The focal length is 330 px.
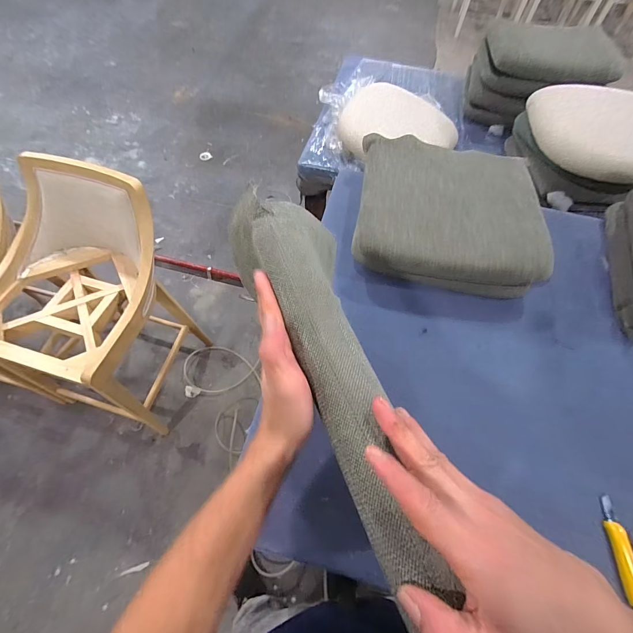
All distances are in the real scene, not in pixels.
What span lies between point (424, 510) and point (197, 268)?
1.76 m

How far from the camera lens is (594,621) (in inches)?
7.45

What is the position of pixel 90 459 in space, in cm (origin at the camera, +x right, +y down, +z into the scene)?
(-88.4, 56.0, 129.9)

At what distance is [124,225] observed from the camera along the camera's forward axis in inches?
38.82

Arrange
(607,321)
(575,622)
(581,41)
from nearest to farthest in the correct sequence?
(575,622)
(607,321)
(581,41)

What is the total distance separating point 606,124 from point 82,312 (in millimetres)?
1807

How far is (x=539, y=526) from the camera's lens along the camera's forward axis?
0.62 metres

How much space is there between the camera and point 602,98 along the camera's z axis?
42.39 inches

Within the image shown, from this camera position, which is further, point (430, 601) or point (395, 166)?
point (395, 166)

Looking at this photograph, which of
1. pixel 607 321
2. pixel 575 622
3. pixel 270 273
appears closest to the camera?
pixel 575 622

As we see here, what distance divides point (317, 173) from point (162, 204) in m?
1.19

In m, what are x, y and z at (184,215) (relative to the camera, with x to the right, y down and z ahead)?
(-0.798, -0.609, 2.014)

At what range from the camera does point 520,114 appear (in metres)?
1.30

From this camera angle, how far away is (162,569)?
28.0cm

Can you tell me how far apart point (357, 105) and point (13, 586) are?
2.05 m

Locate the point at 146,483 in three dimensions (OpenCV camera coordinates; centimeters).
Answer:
(-64.0, 62.9, 125.3)

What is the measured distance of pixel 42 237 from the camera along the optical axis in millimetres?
1052

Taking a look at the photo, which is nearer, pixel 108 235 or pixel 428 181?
pixel 428 181

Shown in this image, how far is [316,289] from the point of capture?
31.4cm

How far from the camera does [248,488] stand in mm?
274

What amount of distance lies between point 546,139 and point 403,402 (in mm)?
1129

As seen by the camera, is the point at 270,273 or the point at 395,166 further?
the point at 395,166

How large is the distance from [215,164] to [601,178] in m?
2.13
